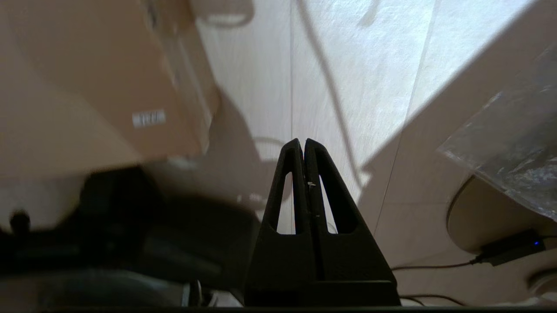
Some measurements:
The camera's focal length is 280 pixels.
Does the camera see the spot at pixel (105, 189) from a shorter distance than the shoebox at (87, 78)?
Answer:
no
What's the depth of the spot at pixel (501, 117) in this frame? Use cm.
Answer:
46.4 centimetres.
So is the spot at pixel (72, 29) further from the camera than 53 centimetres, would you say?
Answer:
no
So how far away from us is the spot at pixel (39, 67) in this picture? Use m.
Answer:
Roughly 0.289 metres.
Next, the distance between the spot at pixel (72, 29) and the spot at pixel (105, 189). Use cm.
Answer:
roughly 27.3 centimetres
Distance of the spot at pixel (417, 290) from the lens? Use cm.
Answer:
Estimated at 79.7 centimetres.
